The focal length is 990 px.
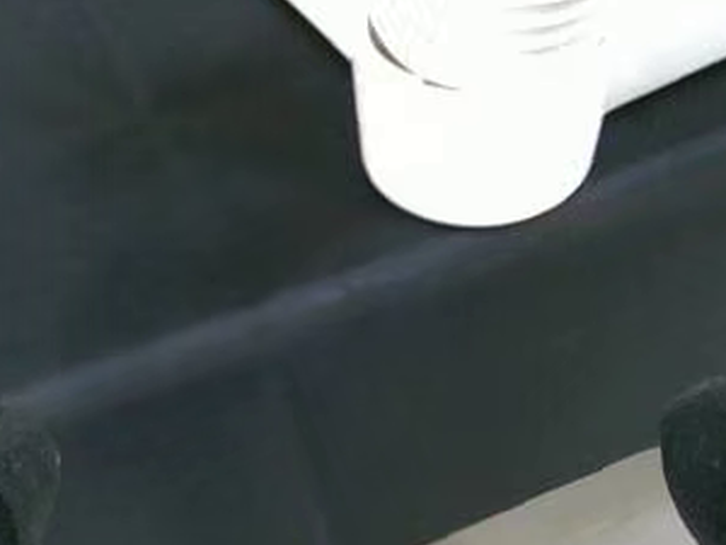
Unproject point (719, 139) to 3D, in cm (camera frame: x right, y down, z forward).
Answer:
(9.4, -3.5, 27.0)

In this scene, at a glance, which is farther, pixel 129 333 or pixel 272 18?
pixel 272 18

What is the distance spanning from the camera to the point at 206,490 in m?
0.262

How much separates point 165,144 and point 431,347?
10.1 cm

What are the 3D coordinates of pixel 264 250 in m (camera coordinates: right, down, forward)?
(-0.026, -0.006, 0.260)

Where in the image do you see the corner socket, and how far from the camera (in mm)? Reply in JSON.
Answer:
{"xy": [475, 122], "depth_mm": 236}

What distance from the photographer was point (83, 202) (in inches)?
10.94

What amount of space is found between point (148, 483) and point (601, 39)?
157 millimetres

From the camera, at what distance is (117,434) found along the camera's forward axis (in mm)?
242

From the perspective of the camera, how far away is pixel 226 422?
0.253 m

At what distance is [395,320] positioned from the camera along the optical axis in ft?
0.839

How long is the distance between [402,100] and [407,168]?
21 millimetres

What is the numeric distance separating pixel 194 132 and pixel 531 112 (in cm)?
10.9

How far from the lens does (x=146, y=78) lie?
1.034 feet

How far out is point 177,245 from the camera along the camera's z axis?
0.264 meters

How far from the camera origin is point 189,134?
0.295 meters
